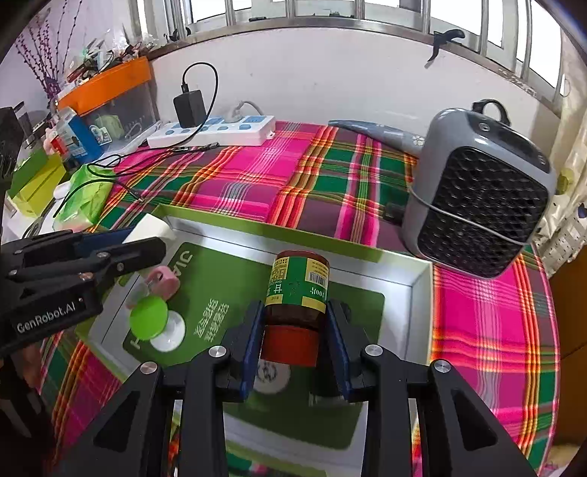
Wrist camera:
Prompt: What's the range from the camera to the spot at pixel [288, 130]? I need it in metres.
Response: 0.365 m

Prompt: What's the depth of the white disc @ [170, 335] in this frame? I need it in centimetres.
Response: 14.3 cm

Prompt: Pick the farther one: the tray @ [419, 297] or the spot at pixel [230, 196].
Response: the spot at pixel [230, 196]

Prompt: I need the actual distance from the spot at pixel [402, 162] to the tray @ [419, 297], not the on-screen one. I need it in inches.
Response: 8.8 in

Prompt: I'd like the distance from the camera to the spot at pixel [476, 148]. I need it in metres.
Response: 0.098 m

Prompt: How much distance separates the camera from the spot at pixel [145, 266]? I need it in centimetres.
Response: 12.1 cm

